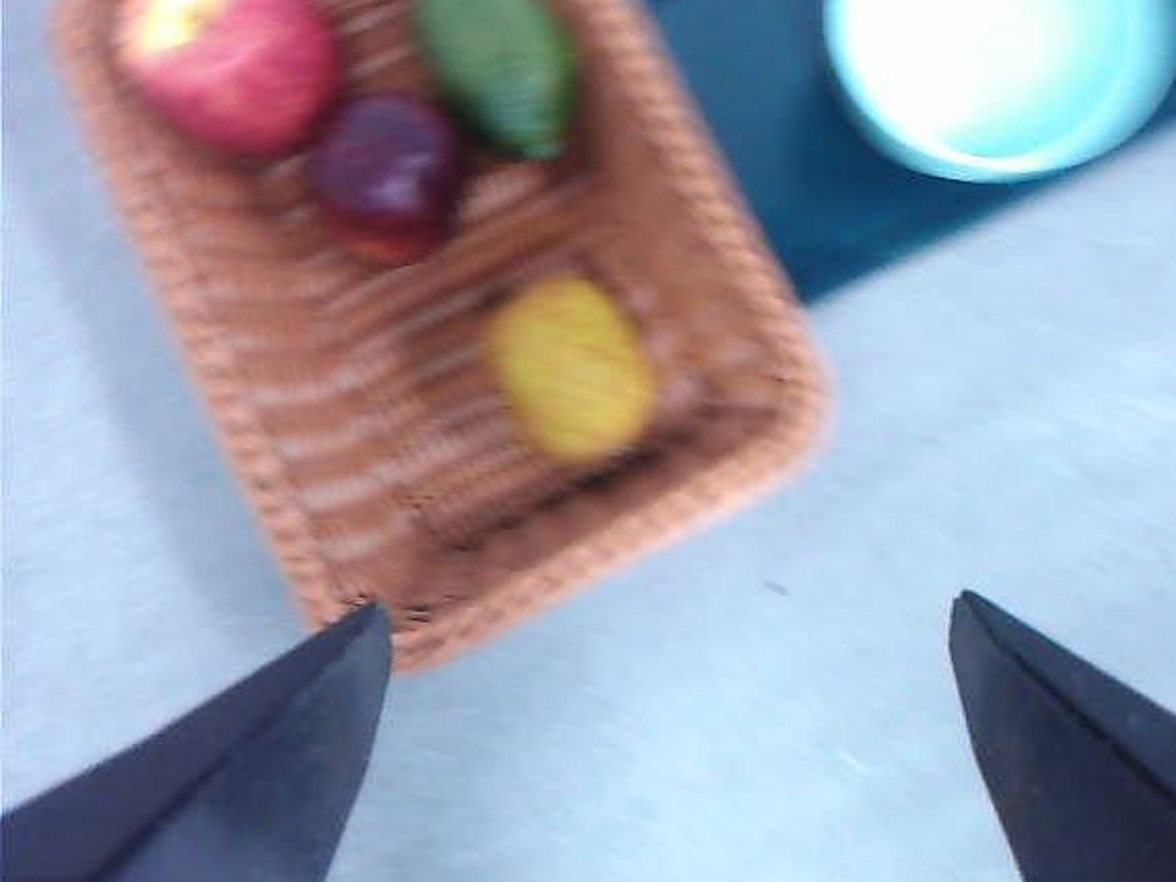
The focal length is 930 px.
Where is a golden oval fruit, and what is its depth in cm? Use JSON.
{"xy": [569, 369], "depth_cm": 33.5}
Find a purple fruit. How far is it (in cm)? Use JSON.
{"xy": [382, 172], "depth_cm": 33.6}
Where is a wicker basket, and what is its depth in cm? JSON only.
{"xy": [268, 439], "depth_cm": 32.9}
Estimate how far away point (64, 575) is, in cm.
37.8
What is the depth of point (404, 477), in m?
0.376
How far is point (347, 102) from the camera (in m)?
0.373
